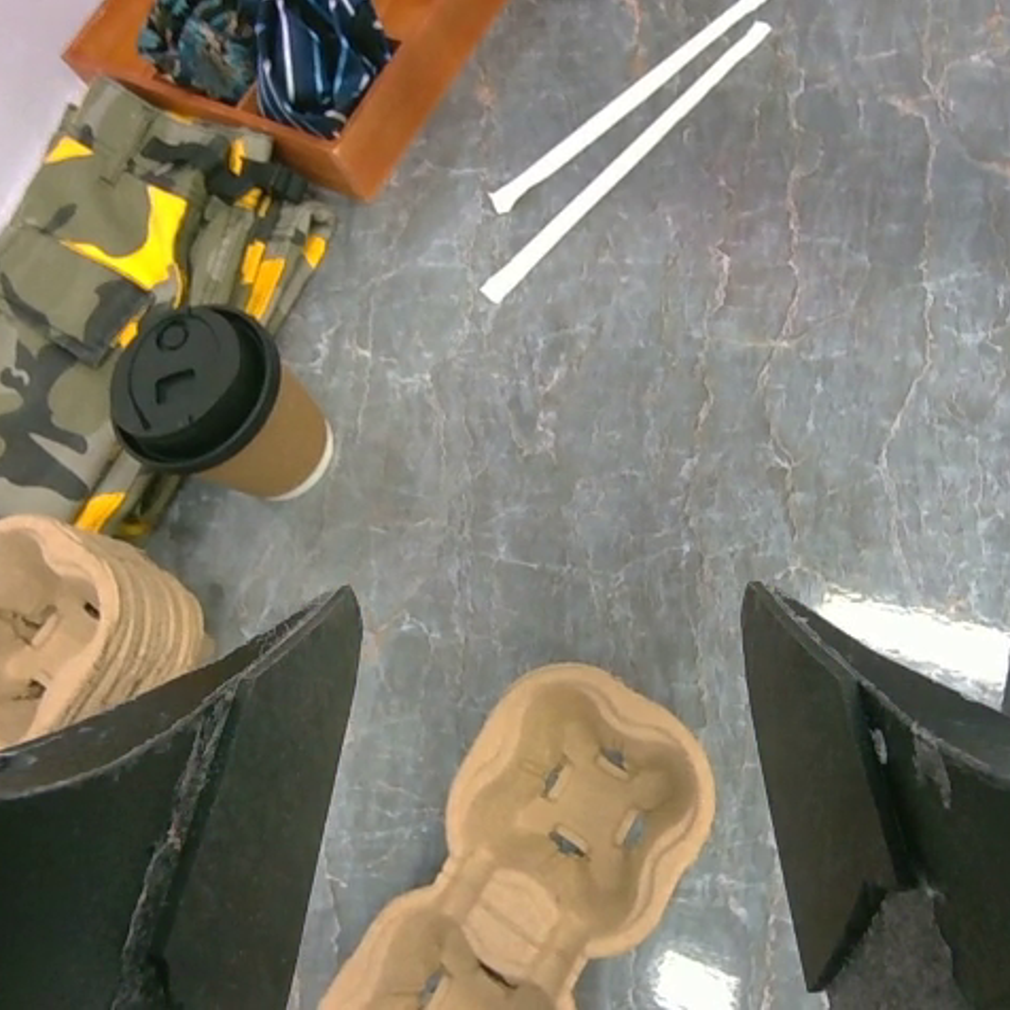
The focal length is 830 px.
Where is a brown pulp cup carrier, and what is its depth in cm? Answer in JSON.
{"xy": [580, 809], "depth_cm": 38.8}
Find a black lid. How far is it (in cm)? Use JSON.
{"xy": [198, 374], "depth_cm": 39.0}
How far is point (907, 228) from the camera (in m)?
0.446
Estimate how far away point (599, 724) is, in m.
0.373
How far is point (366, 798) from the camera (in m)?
0.414
